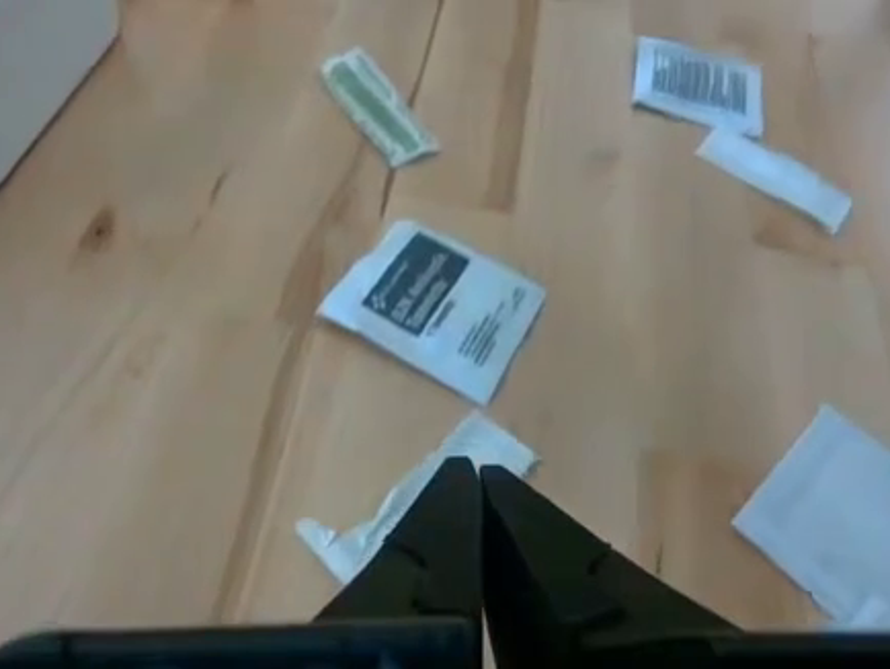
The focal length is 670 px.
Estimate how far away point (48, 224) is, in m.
0.202
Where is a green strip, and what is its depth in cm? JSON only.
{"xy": [343, 79], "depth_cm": 25.7}
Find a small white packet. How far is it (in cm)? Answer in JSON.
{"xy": [429, 298], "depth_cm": 20.4}
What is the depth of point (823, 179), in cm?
26.3
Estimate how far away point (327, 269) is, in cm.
20.7
